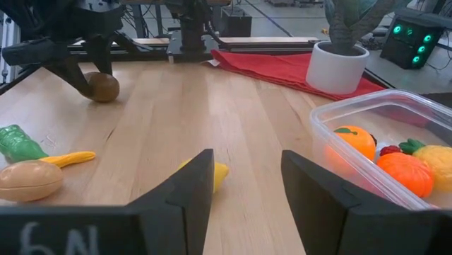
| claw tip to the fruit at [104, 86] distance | 35.6cm |
